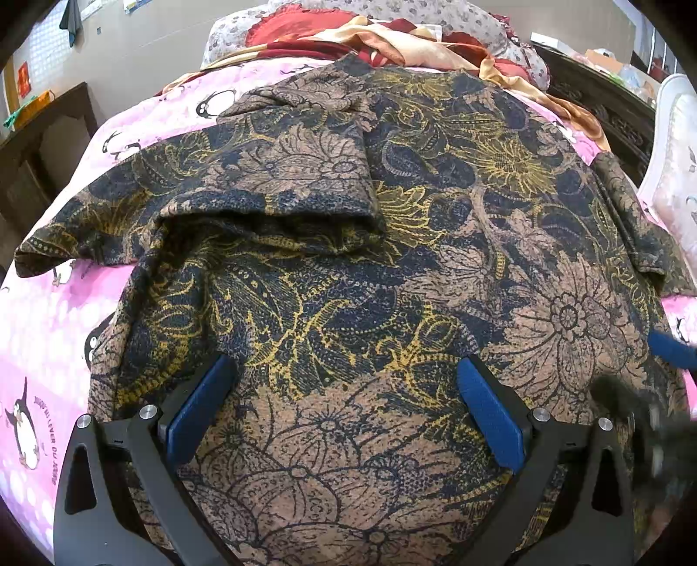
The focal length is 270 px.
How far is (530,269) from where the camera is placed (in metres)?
0.113

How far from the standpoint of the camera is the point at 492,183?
145mm

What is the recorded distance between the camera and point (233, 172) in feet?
0.395

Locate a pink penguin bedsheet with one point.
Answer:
(47, 314)

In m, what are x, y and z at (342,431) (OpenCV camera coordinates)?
(-0.001, 0.049, 0.081)

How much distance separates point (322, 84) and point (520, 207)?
216 millimetres

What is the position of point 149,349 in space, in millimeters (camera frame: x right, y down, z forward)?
(-73, 24, 79)

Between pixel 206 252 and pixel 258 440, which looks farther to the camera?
pixel 206 252

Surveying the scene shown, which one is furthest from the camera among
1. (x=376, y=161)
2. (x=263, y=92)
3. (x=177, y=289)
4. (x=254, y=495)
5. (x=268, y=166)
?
(x=263, y=92)

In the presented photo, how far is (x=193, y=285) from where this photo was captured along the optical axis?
0.098 meters

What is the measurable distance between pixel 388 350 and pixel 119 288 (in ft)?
0.475

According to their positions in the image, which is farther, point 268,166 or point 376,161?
point 376,161

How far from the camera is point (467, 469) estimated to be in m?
0.070

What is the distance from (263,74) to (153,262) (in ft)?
0.936

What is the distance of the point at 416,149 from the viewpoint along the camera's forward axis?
165 mm

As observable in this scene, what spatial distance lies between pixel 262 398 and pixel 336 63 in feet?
1.005

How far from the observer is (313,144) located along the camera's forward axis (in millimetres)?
140

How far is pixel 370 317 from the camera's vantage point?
0.103 m
